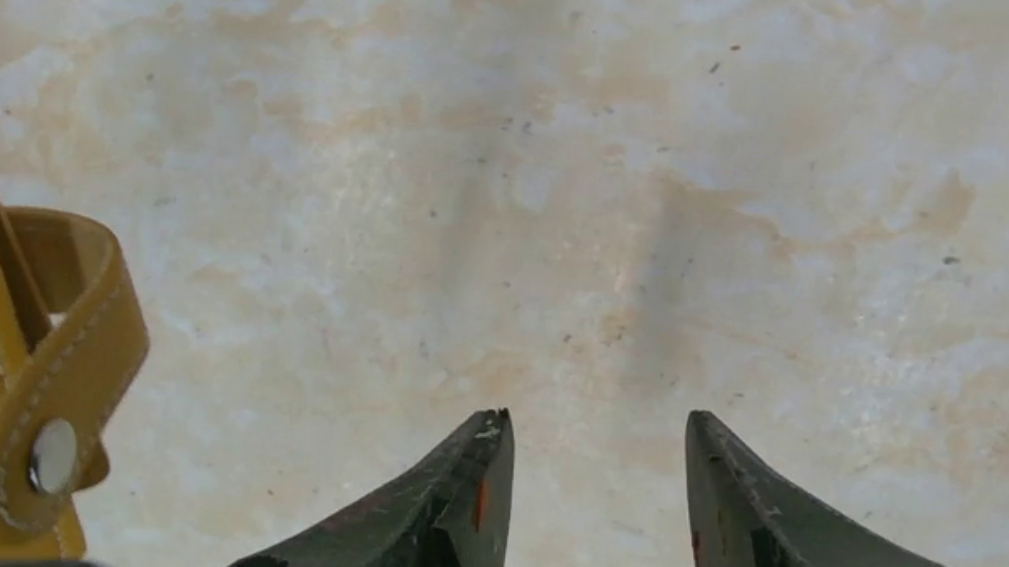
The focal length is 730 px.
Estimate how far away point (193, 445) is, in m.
0.288
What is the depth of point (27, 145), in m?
0.274
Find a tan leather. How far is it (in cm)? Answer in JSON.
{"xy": [2, 373], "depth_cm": 9.6}
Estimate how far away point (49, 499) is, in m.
0.099
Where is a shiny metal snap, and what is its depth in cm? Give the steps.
Location: (56, 445)
Edge pixels: (49, 493), (58, 419)
Apparent span = √((58 - 49)² + (493 - 419)²) = 75 px
Real span ≈ 1.0 cm
Distance from the camera = focal length · real span / apparent span = 730 · 1.0 / 75 = 9.7 cm
